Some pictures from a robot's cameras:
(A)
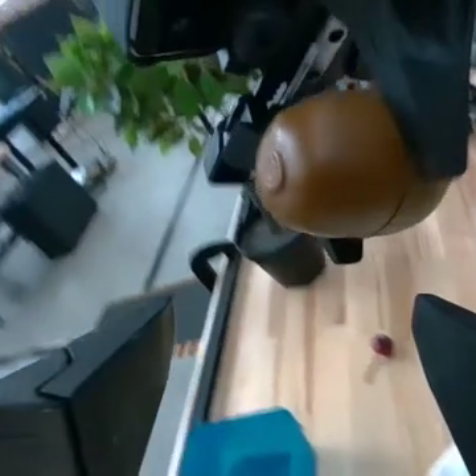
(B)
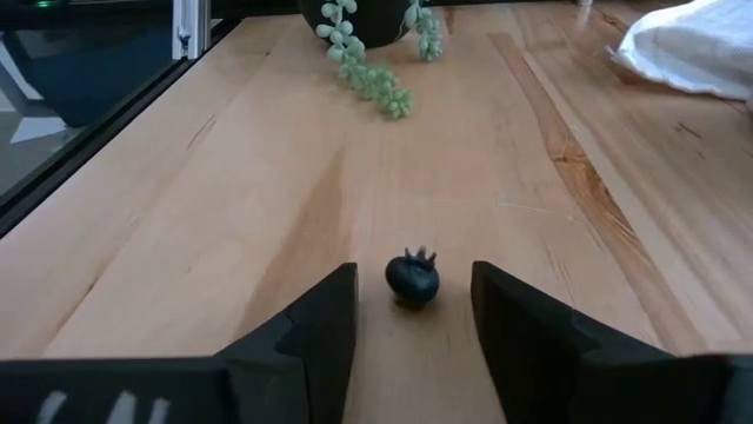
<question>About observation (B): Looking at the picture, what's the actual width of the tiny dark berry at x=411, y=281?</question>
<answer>roughly 1.5 centimetres</answer>
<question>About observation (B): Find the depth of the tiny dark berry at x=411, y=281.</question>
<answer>roughly 10.4 centimetres</answer>
